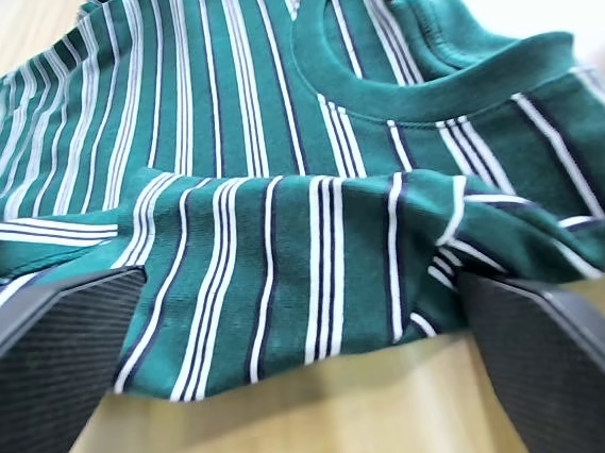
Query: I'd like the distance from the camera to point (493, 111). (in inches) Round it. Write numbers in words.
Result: Four inches.
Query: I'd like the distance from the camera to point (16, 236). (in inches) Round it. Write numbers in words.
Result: Five inches.
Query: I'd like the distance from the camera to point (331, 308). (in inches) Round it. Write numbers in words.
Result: Four inches.
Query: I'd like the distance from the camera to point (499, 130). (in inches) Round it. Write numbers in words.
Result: Four inches.
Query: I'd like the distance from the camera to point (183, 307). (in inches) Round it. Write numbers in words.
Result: Four inches.
